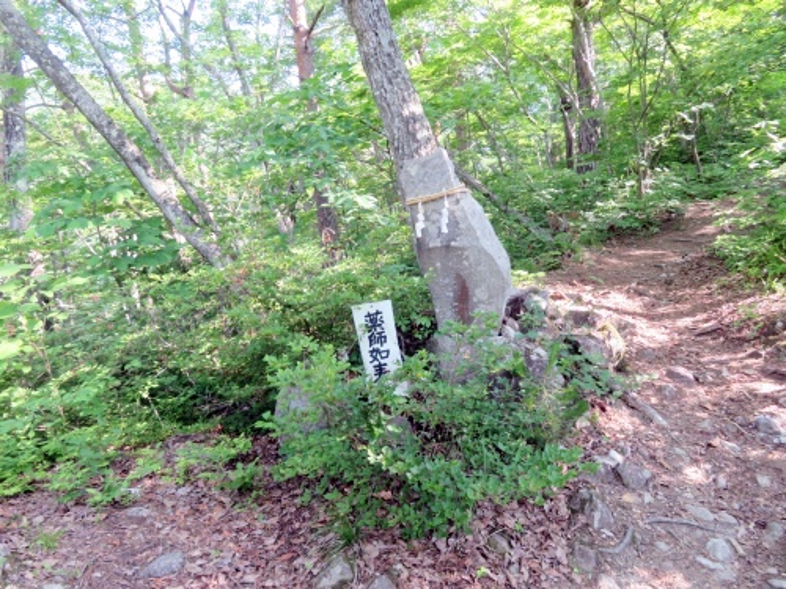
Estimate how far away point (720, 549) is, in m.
2.500
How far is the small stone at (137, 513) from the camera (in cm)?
270.4
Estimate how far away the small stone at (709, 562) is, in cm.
243.6
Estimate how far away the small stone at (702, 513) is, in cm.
272.9
